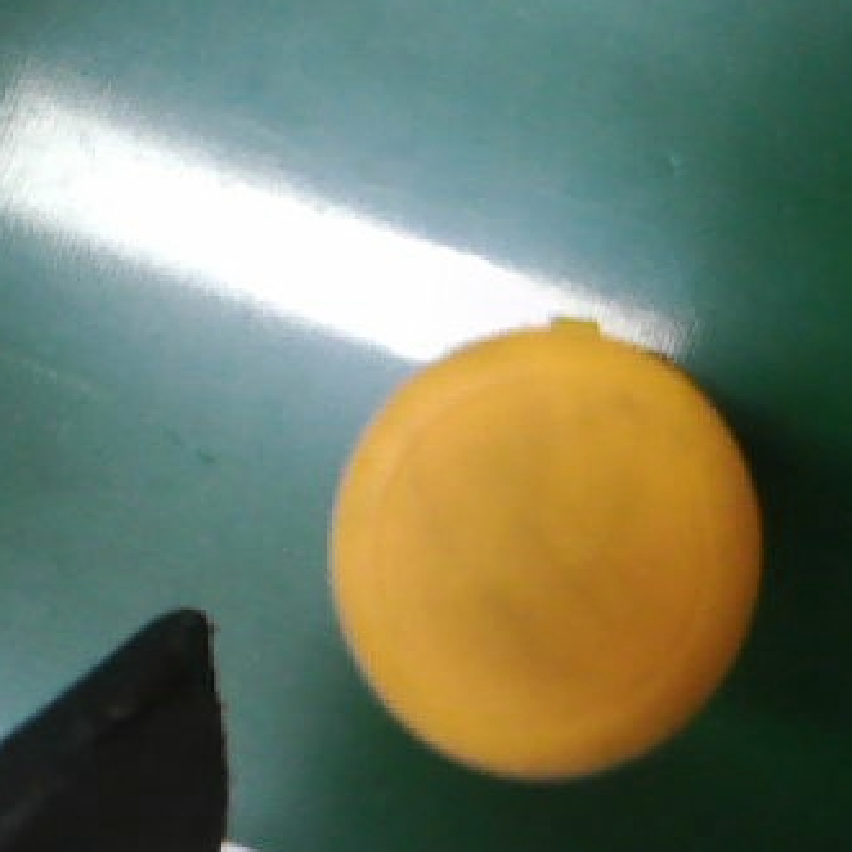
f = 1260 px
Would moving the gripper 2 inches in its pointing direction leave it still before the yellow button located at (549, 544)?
No

